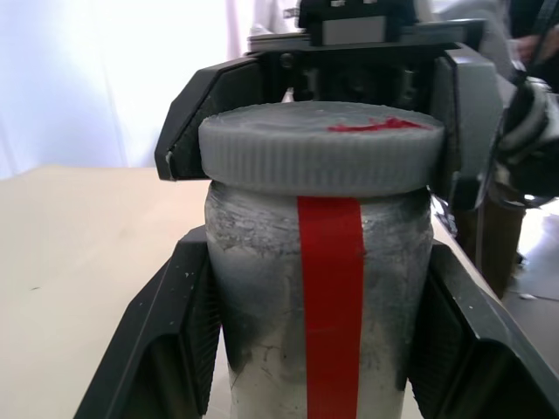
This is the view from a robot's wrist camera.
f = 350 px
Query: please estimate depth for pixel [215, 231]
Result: The depth is 68mm.
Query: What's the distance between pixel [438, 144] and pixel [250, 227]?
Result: Best guess: 36mm.
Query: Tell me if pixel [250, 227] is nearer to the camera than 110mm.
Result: yes
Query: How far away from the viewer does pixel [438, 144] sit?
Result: Roughly 61mm from the viewpoint.
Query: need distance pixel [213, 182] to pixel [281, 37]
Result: Roughly 80mm.
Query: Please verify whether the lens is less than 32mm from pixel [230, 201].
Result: no
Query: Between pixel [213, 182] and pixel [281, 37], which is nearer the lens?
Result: Pixel [213, 182] is nearer the lens.
